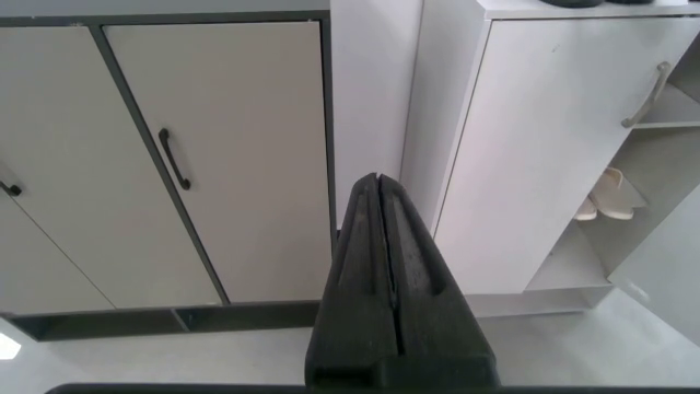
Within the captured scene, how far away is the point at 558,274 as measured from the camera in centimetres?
90.5

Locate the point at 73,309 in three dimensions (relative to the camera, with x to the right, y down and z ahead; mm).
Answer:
(-648, 248, 837)

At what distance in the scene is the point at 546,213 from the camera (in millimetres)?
710

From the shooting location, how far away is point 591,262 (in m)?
0.924

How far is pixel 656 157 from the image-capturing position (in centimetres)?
77.5

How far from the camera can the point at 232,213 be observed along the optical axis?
2.160 feet

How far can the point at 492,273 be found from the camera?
33.62 inches

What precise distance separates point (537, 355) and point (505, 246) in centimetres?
34.9

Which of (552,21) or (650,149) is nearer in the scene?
(552,21)

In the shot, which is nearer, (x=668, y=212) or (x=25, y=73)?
(x=25, y=73)

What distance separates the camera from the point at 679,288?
761mm

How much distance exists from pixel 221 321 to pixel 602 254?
3.380 ft

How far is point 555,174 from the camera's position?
63.6cm

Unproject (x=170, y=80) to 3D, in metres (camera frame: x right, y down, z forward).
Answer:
(-0.239, -0.166, 0.476)

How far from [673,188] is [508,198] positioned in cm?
39.0

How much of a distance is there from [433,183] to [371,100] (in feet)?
0.923

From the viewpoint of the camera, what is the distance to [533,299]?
991 millimetres

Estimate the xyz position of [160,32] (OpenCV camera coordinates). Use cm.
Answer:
(-23.0, -21.0, 43.3)

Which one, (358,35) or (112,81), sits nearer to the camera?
(112,81)

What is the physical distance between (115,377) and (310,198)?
710 mm

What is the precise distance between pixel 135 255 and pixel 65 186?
19.4 cm
